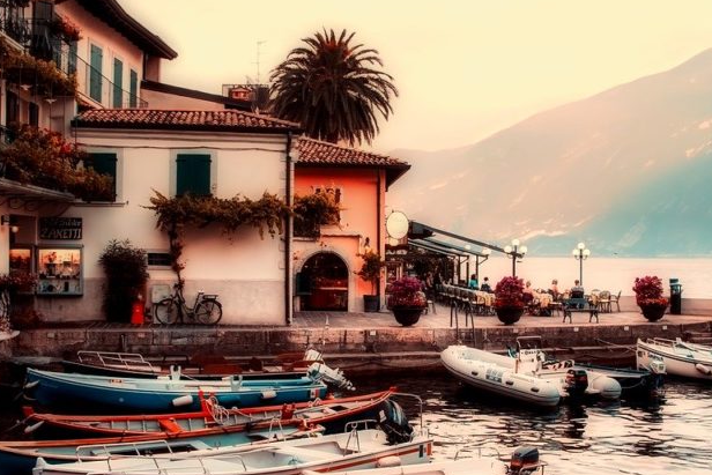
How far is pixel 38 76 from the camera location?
27601 mm

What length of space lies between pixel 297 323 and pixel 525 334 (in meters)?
8.66

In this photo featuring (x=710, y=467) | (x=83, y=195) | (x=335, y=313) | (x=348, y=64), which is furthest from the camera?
(x=348, y=64)

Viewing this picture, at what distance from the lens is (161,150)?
32799 millimetres

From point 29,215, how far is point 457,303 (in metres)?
18.9

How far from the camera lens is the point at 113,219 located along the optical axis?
32611 millimetres

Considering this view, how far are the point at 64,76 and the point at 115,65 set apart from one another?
1037 centimetres

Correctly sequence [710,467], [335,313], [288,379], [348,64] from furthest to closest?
1. [348,64]
2. [335,313]
3. [288,379]
4. [710,467]

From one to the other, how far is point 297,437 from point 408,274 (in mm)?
30055

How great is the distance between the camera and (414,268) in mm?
48160

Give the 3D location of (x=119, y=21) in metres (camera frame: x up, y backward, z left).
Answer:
(8.48, -36.54, 9.24)

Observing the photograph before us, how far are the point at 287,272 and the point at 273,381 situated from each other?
1098 centimetres

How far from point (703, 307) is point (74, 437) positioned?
33.2m

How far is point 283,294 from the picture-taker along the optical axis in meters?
32.9

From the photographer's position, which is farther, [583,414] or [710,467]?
[583,414]

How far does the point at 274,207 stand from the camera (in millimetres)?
32034

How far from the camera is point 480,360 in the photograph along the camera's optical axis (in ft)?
93.3

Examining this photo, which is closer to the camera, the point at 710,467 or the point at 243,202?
the point at 710,467

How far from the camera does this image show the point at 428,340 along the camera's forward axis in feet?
105

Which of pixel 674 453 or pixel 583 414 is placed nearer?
pixel 674 453

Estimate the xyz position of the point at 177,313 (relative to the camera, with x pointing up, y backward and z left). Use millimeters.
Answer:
(-2693, -32337, 6248)

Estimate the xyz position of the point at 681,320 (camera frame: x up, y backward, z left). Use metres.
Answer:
(-3.64, -38.50, -14.21)

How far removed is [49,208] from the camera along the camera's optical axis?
31.4 m
